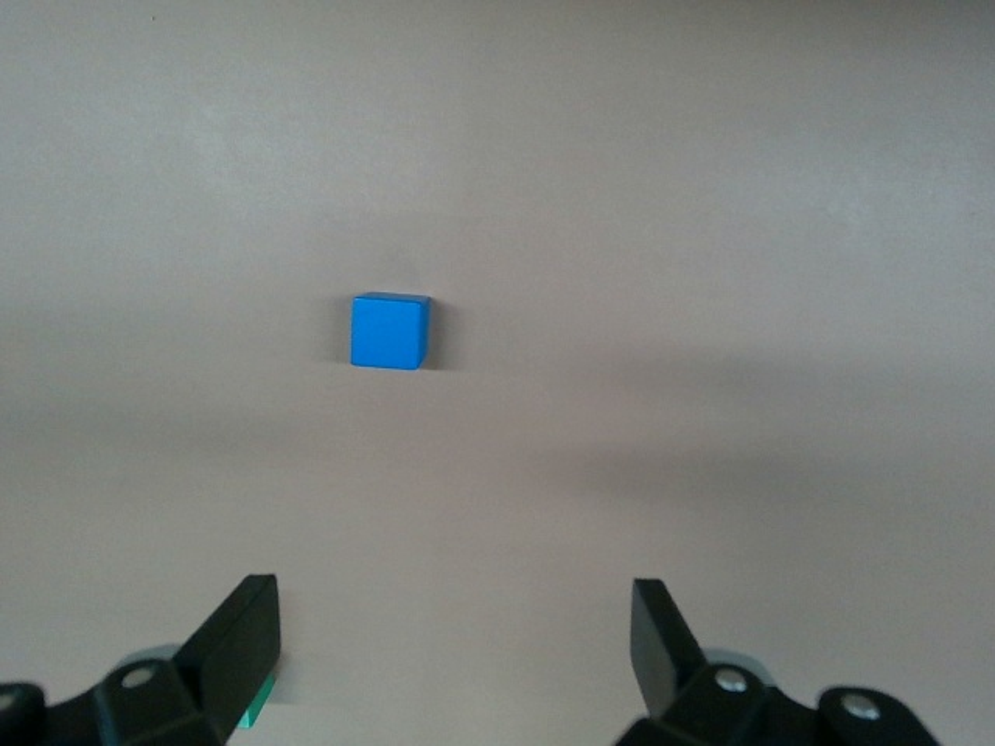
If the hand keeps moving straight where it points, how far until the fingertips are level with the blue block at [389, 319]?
About 11 in, forward only.
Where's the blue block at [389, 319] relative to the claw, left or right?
Left!
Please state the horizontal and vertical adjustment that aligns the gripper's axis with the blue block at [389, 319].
The gripper should go 3 in to the left and 3 in up.
